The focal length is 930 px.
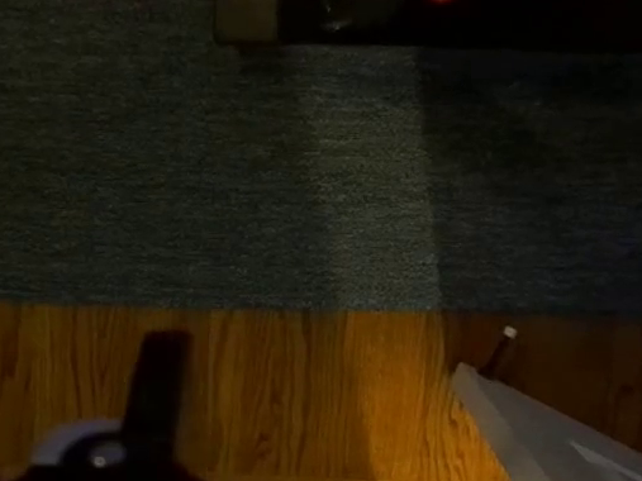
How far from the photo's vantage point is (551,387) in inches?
54.56

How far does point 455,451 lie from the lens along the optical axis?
139.0 cm

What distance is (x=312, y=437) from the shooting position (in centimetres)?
138.4

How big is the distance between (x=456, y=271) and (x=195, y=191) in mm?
398

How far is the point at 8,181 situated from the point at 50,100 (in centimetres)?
13.3

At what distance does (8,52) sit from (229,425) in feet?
2.073

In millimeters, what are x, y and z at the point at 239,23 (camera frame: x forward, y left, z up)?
(1295, 113, 298)

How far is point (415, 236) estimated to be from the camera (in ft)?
4.473

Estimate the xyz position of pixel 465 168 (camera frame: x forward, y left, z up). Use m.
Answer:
(1.358, -0.206, 0.102)

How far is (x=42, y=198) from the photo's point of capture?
134.3 centimetres

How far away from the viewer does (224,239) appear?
53.37 inches

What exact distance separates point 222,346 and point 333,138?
346 millimetres

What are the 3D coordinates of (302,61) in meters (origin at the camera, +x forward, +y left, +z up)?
(1.340, 0.028, 0.254)

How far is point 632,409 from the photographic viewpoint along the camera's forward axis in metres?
1.390

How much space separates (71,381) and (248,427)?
275mm

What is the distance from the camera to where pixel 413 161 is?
1.355 metres

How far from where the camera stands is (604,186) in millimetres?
1366

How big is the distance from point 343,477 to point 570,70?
0.679 metres
